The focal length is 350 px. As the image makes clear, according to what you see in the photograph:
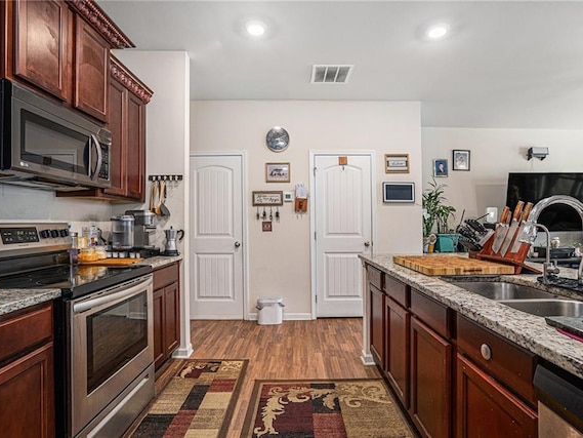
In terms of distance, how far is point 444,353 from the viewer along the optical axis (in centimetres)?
137

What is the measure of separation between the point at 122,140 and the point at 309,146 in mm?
2154

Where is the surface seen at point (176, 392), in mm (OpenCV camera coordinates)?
(-789, 1195, 2416)

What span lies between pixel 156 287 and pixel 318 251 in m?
2.15

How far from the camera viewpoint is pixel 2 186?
2.00m

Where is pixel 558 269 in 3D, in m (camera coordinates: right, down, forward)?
(1.29, 0.24, 1.61)

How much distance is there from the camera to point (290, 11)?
8.03 feet

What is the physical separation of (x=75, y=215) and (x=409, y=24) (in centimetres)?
289

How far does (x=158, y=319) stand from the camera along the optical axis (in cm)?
255

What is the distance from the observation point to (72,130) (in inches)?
77.0

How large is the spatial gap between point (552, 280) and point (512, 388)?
73 cm

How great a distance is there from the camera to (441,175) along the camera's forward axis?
5.21 m

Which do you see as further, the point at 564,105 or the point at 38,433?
the point at 564,105

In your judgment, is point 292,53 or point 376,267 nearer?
point 376,267

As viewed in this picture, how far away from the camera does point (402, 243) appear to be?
421 cm

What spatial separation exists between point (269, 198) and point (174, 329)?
1884mm

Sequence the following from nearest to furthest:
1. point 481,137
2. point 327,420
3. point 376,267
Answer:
1. point 327,420
2. point 376,267
3. point 481,137

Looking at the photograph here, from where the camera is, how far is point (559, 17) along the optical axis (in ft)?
8.09

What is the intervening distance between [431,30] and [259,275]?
9.97ft

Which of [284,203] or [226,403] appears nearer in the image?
[226,403]

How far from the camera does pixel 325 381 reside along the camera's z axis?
2.53m

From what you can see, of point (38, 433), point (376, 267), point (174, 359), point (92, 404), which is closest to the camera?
point (38, 433)

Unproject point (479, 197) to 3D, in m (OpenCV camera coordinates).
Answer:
(2.89, -0.33, 5.22)
